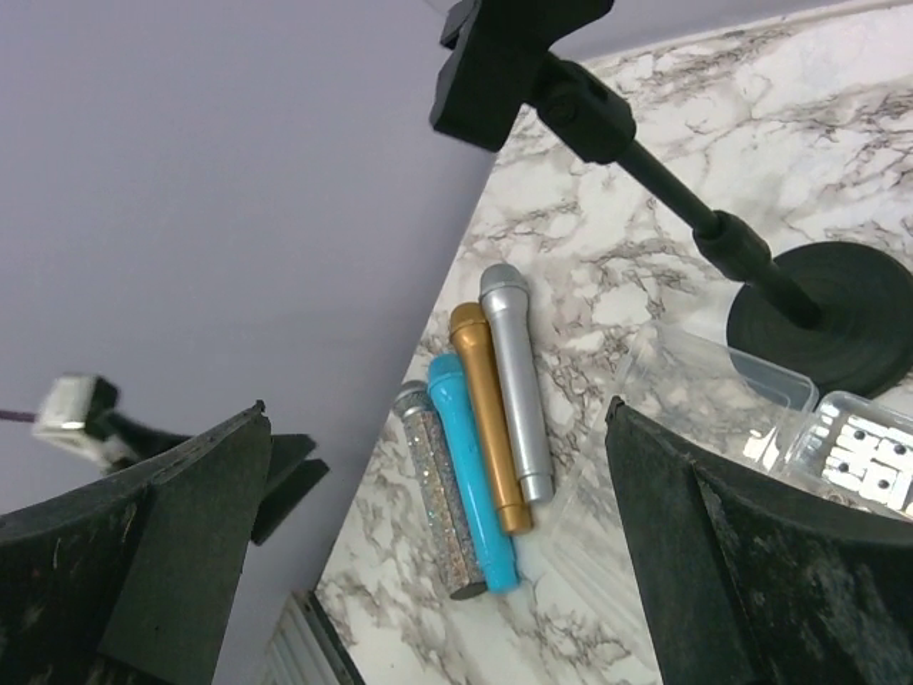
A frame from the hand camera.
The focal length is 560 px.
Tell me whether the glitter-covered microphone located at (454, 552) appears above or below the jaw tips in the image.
In the image, the glitter-covered microphone located at (454, 552) is below the jaw tips.

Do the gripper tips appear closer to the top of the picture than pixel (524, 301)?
No.

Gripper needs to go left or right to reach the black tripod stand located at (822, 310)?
I'm going with right.

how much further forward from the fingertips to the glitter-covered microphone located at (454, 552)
The glitter-covered microphone located at (454, 552) is 98 millimetres ahead.

